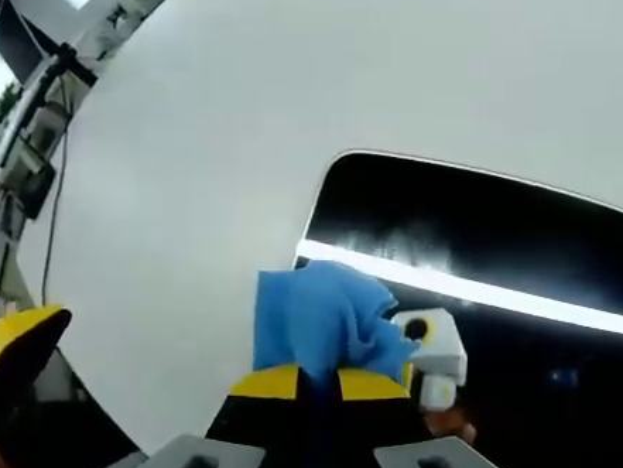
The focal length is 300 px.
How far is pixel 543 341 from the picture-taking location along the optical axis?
9.9 centimetres

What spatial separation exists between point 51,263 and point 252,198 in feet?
1.018

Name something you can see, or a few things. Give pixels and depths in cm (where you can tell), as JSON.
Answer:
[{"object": "blue cleaning cloth", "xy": [322, 318], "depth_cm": 11.0}, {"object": "round white table", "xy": [301, 71], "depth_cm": 20.8}, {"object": "mirror", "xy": [499, 311]}]

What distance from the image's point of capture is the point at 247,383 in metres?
0.089

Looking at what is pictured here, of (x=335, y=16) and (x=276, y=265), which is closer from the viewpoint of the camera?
(x=276, y=265)

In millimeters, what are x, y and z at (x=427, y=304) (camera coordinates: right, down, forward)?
(52, 32, 125)

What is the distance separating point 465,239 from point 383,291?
48 millimetres

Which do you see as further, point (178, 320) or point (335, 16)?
point (335, 16)

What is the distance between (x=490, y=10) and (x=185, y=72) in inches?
12.47

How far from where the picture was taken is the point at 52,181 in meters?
0.347

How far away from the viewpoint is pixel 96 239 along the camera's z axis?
0.236m

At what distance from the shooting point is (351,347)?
10.8cm

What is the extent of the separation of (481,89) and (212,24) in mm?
335

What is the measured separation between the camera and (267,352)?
122 millimetres

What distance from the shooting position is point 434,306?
123 mm

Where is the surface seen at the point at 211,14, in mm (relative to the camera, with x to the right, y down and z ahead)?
(-141, -312, 322)

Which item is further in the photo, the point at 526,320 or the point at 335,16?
the point at 335,16

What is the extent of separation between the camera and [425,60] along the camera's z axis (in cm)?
17.3
